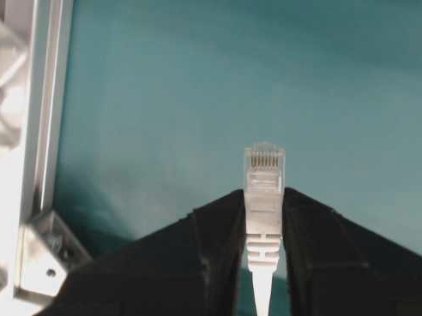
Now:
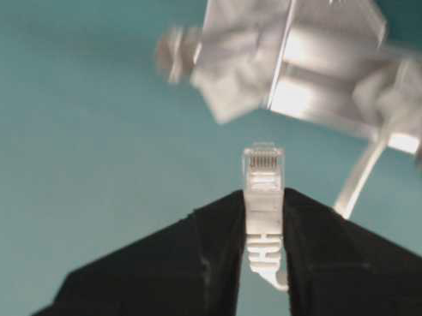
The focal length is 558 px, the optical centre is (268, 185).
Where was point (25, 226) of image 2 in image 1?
out of view
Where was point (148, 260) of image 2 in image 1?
on the gripper
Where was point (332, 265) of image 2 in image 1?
on the gripper
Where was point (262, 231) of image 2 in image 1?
moved
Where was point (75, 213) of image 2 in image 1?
out of view
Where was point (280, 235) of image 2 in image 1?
moved
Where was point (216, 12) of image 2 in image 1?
out of view
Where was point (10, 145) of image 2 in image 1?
out of view
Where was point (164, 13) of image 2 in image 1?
out of view
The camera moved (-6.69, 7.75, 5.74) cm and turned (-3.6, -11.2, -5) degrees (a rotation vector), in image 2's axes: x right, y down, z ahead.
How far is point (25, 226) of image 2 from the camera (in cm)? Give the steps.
Same point in image 1: out of view, so can't triangulate
Estimated depth ≈ 28.7 cm
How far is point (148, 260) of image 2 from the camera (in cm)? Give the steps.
Same point in image 1: it moves with the camera, so can't triangulate
Estimated depth ≈ 9.1 cm
